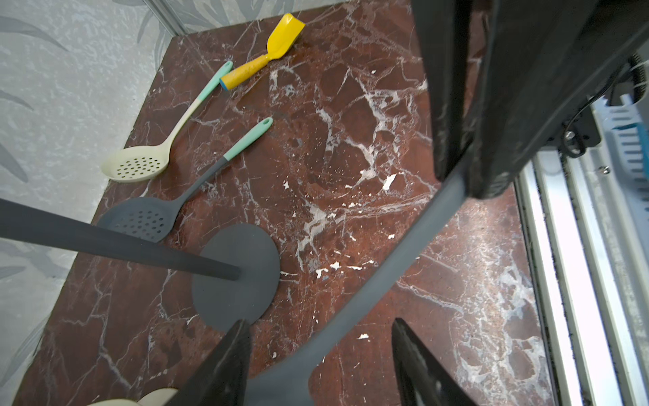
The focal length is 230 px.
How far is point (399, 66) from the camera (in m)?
0.394
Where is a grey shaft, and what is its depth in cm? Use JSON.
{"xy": [125, 246], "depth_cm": 18.4}
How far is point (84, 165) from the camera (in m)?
0.457
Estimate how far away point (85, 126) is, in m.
0.457
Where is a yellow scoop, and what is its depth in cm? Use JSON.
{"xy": [289, 27], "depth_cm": 46.1}
